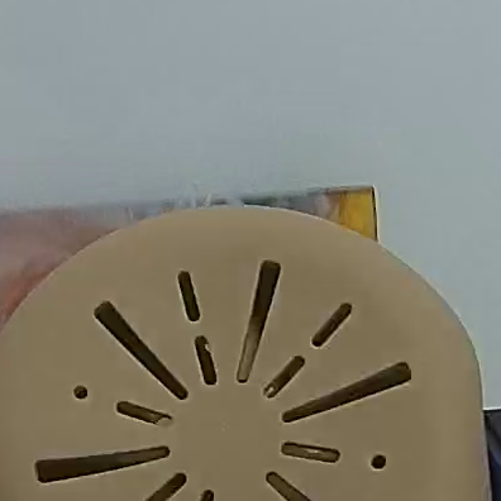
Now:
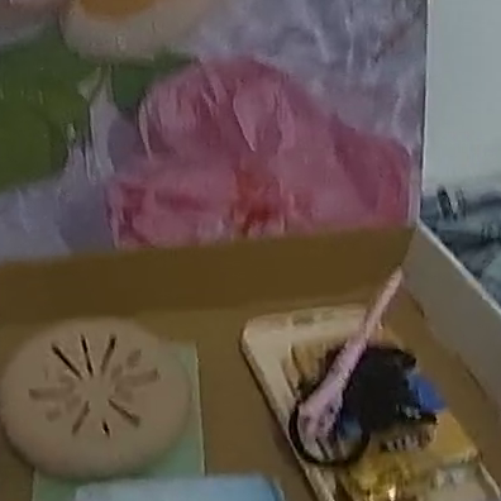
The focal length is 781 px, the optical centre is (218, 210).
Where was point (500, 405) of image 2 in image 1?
out of view
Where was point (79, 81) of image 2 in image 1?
out of view
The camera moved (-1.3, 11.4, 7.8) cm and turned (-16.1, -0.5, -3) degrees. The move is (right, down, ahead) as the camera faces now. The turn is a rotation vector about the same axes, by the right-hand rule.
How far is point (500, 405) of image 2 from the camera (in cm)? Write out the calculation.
Match in image 1: out of view, so can't triangulate
Depth ≈ 34.2 cm
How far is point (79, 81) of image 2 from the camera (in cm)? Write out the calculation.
Match in image 1: out of view, so can't triangulate
Depth ≈ 40.0 cm
